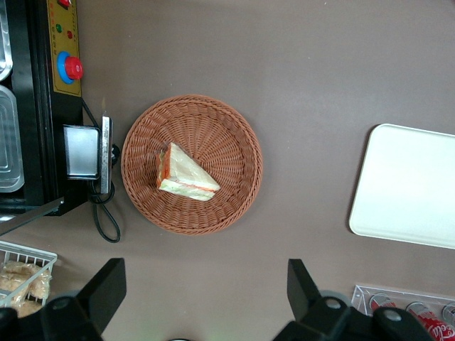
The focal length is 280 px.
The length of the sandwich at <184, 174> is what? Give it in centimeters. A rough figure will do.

Somewhere around 13 centimeters.

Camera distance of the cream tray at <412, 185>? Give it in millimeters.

Roughly 640 millimeters from the viewpoint.

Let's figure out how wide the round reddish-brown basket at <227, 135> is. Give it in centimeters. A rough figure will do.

About 29 centimeters.

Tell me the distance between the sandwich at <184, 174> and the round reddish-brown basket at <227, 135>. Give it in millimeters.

I'd say 139 millimeters.

